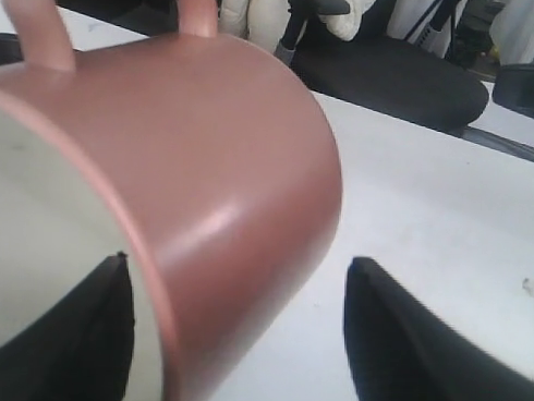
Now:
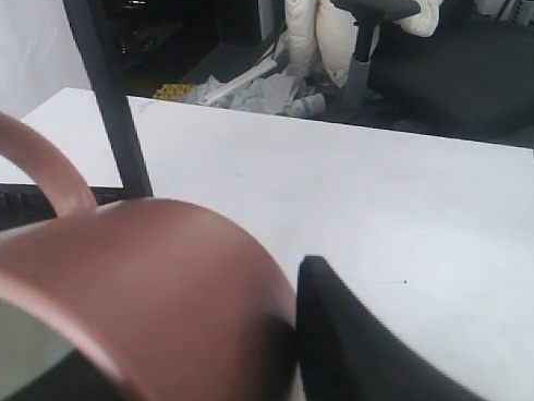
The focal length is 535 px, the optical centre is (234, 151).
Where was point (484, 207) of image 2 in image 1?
[403, 170]
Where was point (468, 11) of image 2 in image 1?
[382, 28]
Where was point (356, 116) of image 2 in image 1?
hidden
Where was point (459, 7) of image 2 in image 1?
[376, 22]
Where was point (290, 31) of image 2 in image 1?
[224, 3]
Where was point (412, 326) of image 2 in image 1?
[339, 250]
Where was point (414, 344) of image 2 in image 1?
[340, 264]
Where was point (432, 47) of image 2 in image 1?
[347, 52]
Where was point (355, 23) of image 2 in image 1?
[290, 10]
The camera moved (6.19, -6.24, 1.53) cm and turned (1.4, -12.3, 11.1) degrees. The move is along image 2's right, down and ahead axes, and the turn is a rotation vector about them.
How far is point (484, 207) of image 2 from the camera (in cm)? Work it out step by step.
Same point in image 1: (403, 170)
Lens distortion: small
Without the rotation = (403, 170) rotated by (-1.4, 12.3, -11.1) degrees = (542, 138)
Parallax in y = 138 - 207 = -69 px
Pixels from centre = 138 - 151 = -13 px
Depth = (focal length * move down - pixels from centre * move ahead) / parallax = (535 * (-6.24) - (-13) * 1.53) / (-69) = (-3338.4 - (-19.89)) / (-69) = -3318.51 / (-69) = 48.1 cm
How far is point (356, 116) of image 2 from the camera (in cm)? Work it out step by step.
Same point in image 1: hidden, so can't triangulate
Estimated depth ~ 144.3 cm
